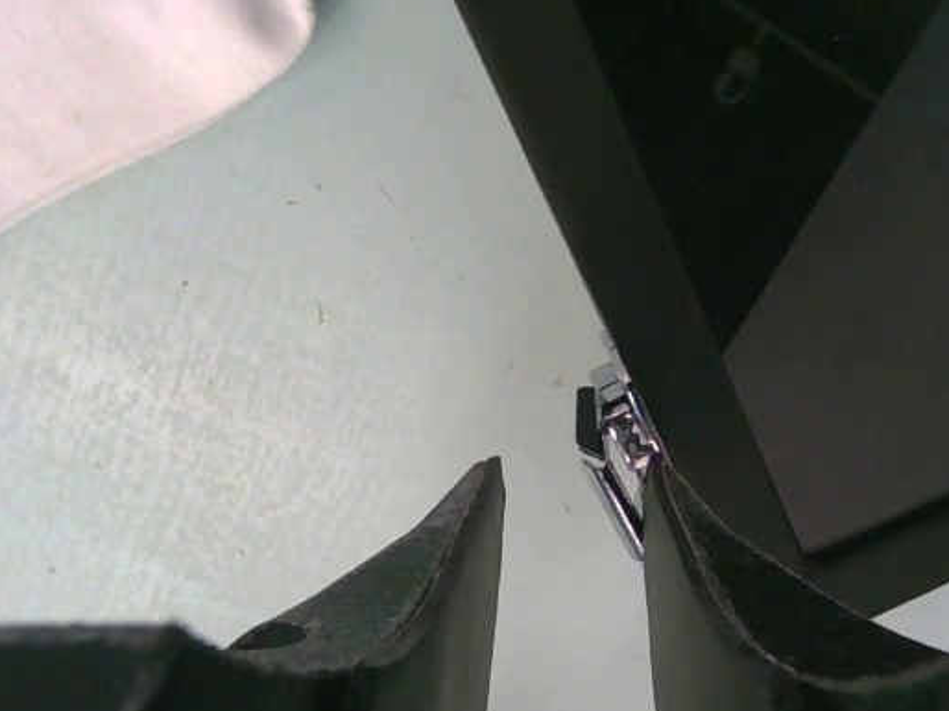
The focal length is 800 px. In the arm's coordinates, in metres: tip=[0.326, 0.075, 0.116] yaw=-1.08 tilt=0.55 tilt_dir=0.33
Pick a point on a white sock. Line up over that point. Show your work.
White sock: pixel (10, 61)
Where the gripper would land: (538, 324)
Gap right in the picture ≈ -0.135 m
Gap up in the picture ≈ 0.074 m
Picture right, in the arm's axes = (cos(yaw), sin(yaw)) = (cos(-1.08), sin(-1.08)) = (0.471, -0.882)
Picture up, in the arm's axes = (-sin(yaw), cos(yaw)) = (0.882, 0.471)
Move = gap right × picture right + gap up × picture up = -0.135 × (0.471, -0.882) + 0.074 × (0.882, 0.471) = (0.002, 0.154) m
Target = tip + move = (0.326, 0.075) + (0.002, 0.154) = (0.328, 0.229) m
Distance to move = √(0.002² + 0.154²) = 0.154 m
Lined up before moving (within 0.02 m)? 0.154 ≥ 0.02, so no
